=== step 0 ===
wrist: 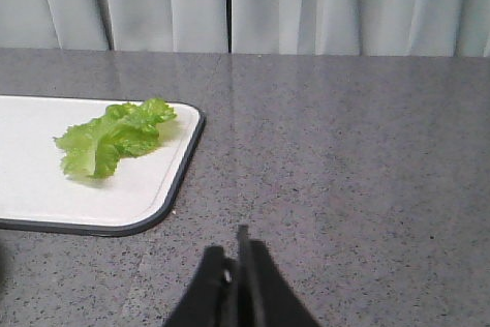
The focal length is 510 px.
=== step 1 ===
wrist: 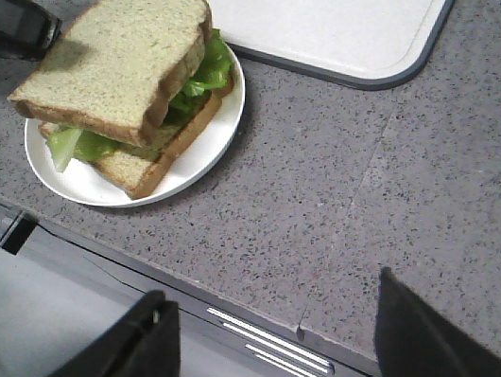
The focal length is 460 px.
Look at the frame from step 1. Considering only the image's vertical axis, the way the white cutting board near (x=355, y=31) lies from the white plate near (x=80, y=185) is up.
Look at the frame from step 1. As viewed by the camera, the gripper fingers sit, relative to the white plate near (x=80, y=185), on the right.
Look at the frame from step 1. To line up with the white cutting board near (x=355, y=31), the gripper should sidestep right.
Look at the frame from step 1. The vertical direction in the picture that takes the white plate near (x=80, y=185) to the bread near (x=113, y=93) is up.
